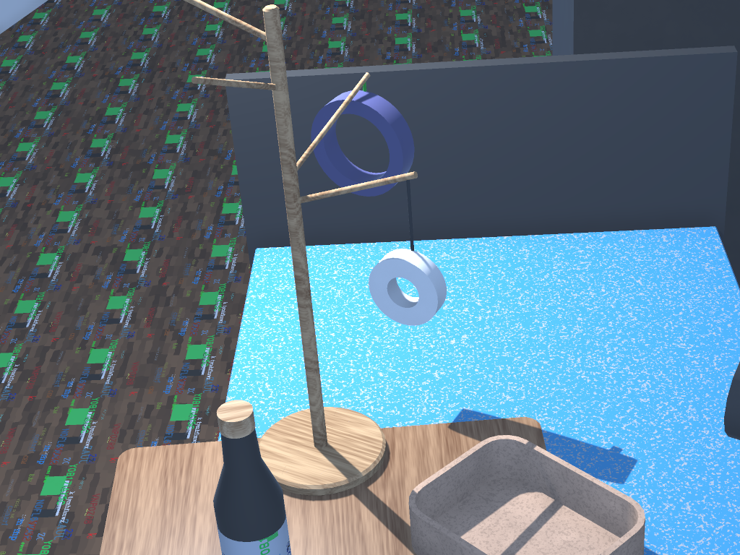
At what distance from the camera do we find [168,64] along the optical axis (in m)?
4.856

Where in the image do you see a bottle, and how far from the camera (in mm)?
(247, 490), 1134 mm

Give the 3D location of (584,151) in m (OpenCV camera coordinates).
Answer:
(0.270, -0.159, 1.718)

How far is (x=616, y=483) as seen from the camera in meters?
1.356

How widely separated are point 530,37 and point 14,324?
2.240m

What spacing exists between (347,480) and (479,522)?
0.465ft

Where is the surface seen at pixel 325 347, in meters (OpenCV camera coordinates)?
(-0.052, 0.083, 1.596)

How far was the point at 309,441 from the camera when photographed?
56.07 inches

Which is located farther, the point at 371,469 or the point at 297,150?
the point at 297,150

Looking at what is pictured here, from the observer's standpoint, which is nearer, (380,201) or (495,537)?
(495,537)

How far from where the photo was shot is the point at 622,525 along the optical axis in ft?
4.179

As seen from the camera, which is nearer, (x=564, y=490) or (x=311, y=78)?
(x=564, y=490)

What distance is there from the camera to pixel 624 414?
144.9cm

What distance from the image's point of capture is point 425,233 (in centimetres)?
178.7

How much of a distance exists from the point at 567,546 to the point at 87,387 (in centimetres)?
209.4

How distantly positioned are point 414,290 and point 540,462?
0.410 metres

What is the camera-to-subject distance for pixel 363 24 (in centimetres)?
505.0

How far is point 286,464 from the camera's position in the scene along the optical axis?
1.395 m
